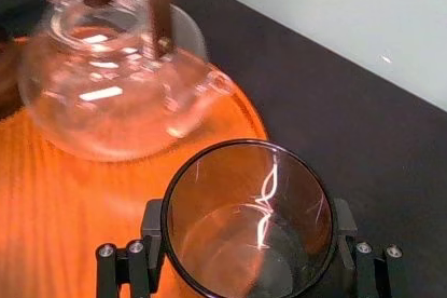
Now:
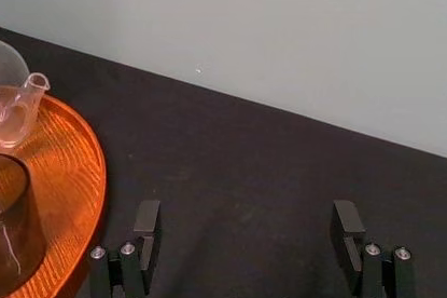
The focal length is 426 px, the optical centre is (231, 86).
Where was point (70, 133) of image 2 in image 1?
[237, 116]
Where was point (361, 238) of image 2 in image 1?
on the gripper
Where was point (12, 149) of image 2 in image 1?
[181, 138]
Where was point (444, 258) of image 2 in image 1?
out of view
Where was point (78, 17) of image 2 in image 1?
out of view
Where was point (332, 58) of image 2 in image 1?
out of view
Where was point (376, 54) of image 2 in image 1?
out of view
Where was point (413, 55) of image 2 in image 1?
out of view
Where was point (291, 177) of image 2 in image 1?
out of view
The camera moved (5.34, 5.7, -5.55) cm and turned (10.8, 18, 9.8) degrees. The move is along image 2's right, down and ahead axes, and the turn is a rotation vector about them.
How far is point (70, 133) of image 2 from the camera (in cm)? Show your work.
Same point in image 1: (237, 116)
Lens distortion: small
Corrected for the turn = (237, 116) rotated by (-10.8, -18, -9.8) degrees = (110, 213)
Shift in y = 213 - 133 = 80 px
Pixels from centre = 213 - 86 = 127 px
Depth = (focal length * move down - pixels from centre * move ahead) / shift = (426 * 5.7 - 127 * (-5.55)) / 80 = (2428.2 - (-704.85)) / 80 = 3133.05 / 80 = 39.2 cm
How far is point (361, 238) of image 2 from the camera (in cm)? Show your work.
Same point in image 1: it moves with the camera, so can't triangulate
Depth: about 15.9 cm
